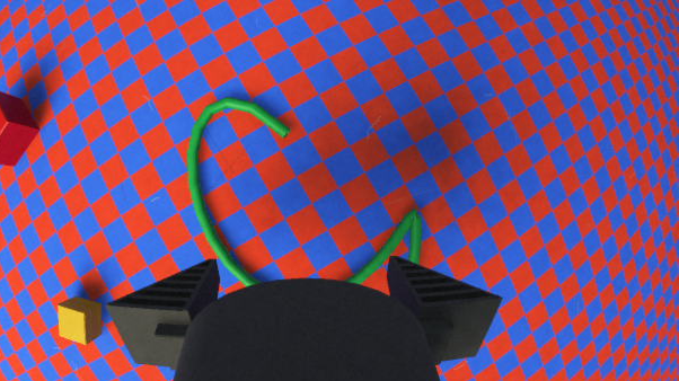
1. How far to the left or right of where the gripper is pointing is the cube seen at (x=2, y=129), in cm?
Around 18.2 centimeters to the left.
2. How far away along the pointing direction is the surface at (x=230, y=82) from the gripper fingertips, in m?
Something like 0.083 meters.
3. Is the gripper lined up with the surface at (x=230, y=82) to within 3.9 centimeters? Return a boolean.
False
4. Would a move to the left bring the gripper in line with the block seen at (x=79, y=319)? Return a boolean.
True
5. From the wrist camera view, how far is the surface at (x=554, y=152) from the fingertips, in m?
My estimate: 0.185 meters.
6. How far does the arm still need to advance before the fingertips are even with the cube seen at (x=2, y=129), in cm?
Still 4.2 centimeters.
